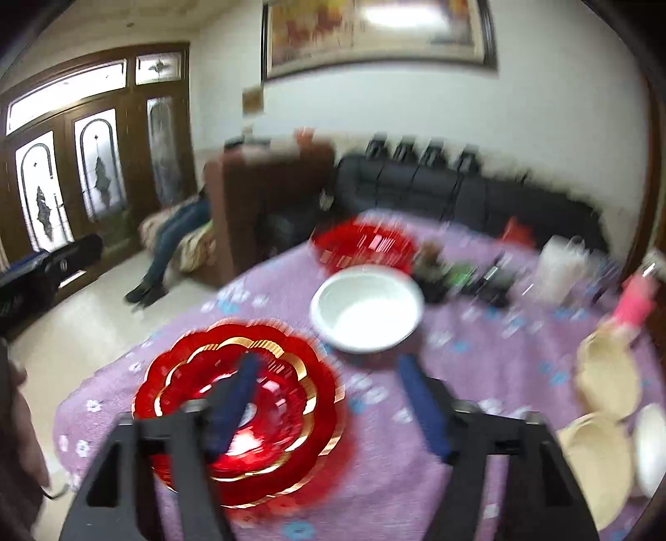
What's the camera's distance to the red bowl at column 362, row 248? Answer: 52.9cm.
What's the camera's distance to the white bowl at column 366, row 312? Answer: 33.8cm.
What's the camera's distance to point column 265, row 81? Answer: 170.9cm.
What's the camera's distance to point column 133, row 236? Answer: 229.6cm.
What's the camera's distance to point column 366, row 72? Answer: 130.3cm.
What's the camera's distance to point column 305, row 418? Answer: 19.7cm.
